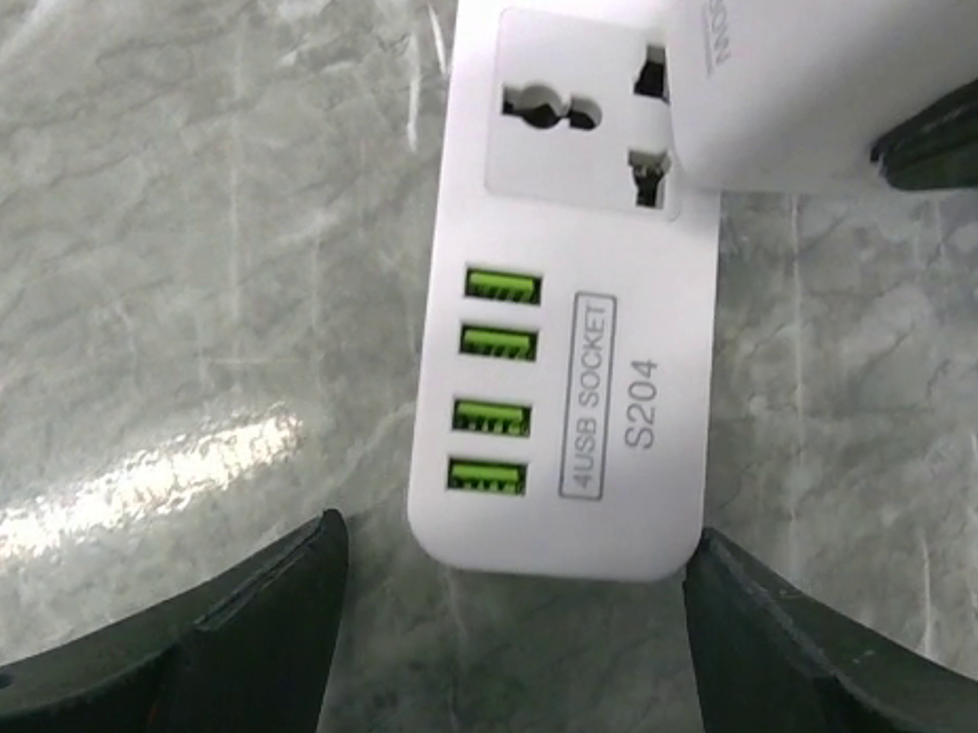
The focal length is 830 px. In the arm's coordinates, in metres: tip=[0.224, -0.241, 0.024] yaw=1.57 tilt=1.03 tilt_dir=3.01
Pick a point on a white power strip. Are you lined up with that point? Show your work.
White power strip: at (560, 436)
Going straight down, the gripper lands at: (513, 540)
Offset right in the image ≈ 0.004 m
Offset up in the image ≈ 0.017 m
Image right, in the arm's axes = (cos(yaw), sin(yaw)) = (cos(1.57), sin(1.57)) = (0.001, 1.000)
Image up, in the arm's axes = (-sin(yaw), cos(yaw)) = (-1.000, 0.001)
Move = offset right × image right + offset up × image up = 0.004 × (0.001, 1.000) + 0.017 × (-1.000, 0.001) = (-0.017, 0.004) m
Target = tip + move = (0.224, -0.241) + (-0.017, 0.004) = (0.207, -0.237) m
Length of the move = √((-0.017)² + 0.004²) = 0.017 m
Lined up (within 0.02 m)? 0.017 < 0.02, so yes
